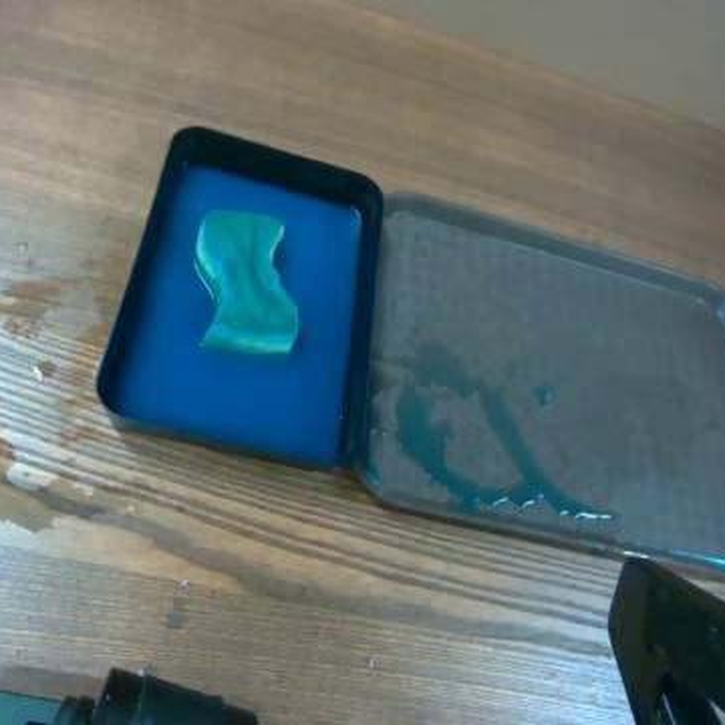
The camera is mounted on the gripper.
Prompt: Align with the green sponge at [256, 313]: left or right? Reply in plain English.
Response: To center on the green sponge at [256, 313], the arm must translate left.

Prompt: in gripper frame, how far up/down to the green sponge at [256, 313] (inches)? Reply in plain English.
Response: The up/down move of the end effector in its own frame that lines it up with the green sponge at [256, 313] is 4.3 in down.

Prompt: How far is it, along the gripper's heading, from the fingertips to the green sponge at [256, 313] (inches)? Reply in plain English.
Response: The along-axis distance from the fingertips to the green sponge at [256, 313] works out to 15.2 in.

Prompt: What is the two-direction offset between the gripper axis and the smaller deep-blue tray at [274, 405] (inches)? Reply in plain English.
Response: To line the gripper up with the smaller deep-blue tray at [274, 405] in its own frame, it should move 0.4 in left and 6.8 in down.

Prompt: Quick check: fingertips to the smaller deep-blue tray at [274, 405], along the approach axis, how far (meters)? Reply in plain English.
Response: The along-axis distance from the fingertips to the smaller deep-blue tray at [274, 405] works out to 0.356 m.

